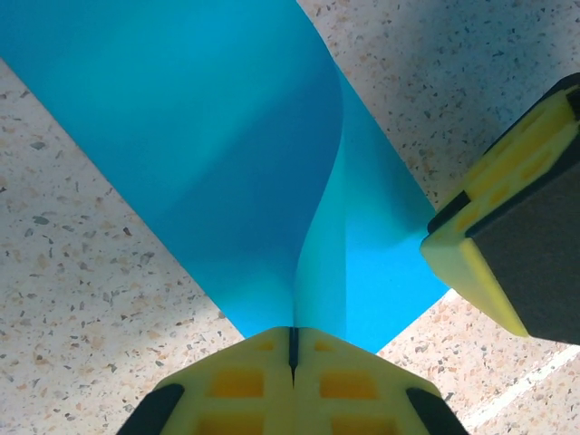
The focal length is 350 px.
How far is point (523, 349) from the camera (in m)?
0.166
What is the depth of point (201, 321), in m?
0.139
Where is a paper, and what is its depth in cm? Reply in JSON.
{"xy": [216, 111], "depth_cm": 13.2}
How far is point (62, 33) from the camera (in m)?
0.121
